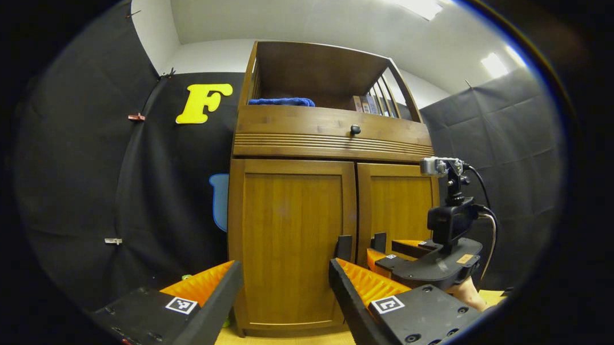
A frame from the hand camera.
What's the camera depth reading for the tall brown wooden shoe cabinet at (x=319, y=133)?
approximately 41.7 centimeters
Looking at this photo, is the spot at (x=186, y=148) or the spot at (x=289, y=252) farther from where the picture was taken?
the spot at (x=186, y=148)
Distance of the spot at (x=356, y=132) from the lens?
approximately 41.9 centimeters
